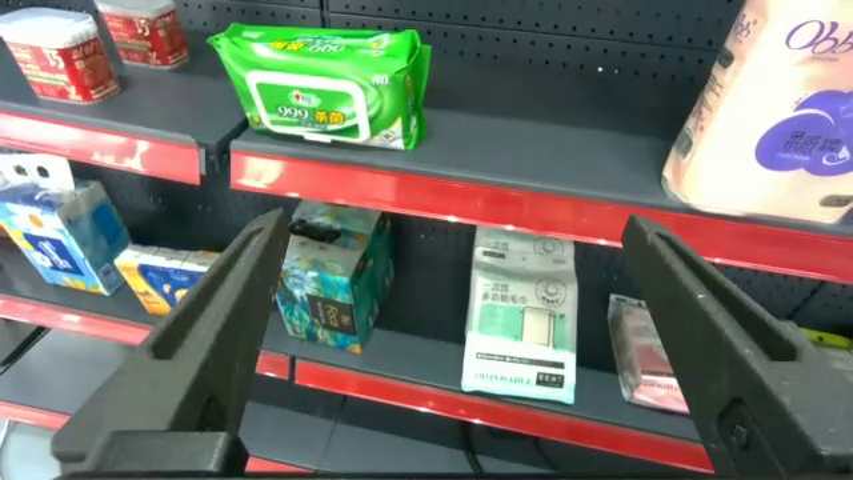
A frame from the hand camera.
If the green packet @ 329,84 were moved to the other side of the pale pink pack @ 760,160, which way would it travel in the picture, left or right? Right.
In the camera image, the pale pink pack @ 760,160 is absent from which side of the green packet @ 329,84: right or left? Left.
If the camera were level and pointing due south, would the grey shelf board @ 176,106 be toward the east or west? East.
